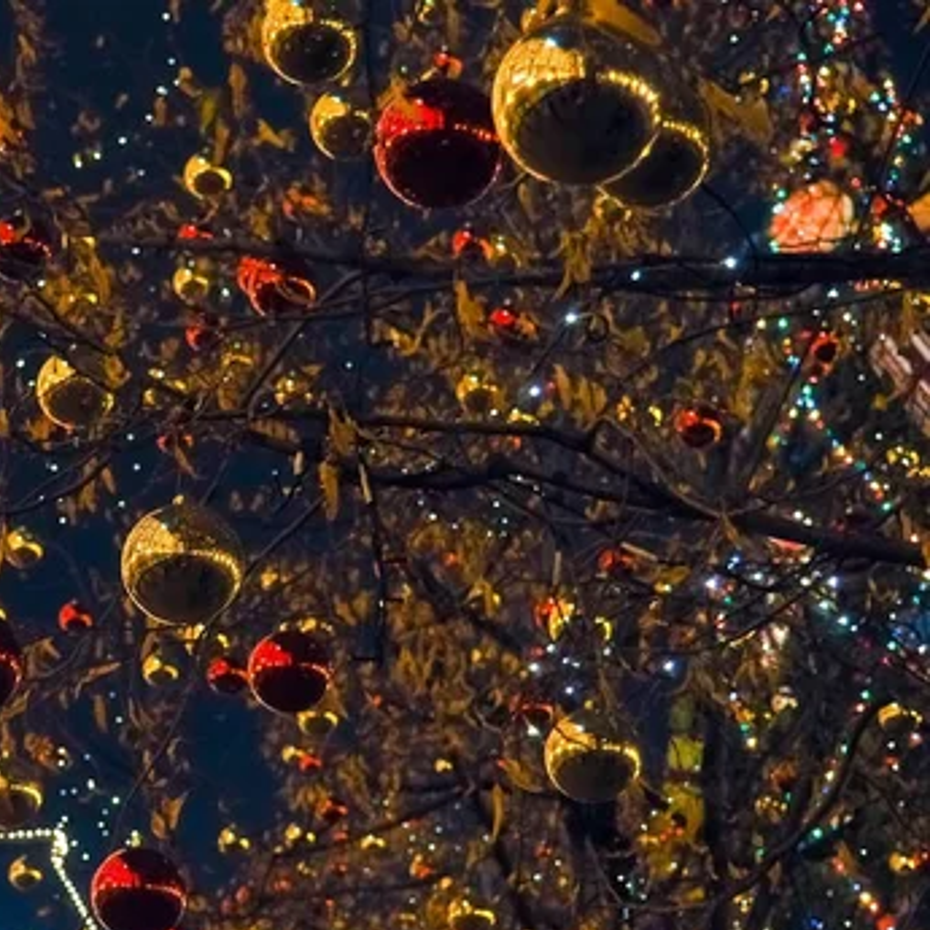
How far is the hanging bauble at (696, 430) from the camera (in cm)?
1137.5
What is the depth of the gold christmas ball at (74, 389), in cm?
954.7
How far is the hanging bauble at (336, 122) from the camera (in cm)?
961.7
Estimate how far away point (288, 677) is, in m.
9.359
